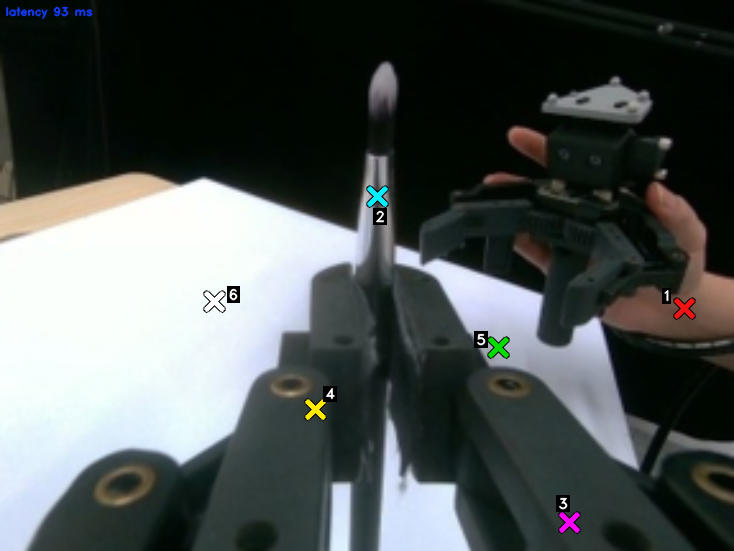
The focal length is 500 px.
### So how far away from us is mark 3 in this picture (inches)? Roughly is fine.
It's roughly 2 inches from the lens.

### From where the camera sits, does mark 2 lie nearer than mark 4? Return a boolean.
false

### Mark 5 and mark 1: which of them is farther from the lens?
Farther: mark 5

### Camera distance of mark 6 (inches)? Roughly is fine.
That's 15 inches.

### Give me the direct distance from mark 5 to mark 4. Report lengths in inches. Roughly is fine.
Around 16 inches, point to point.

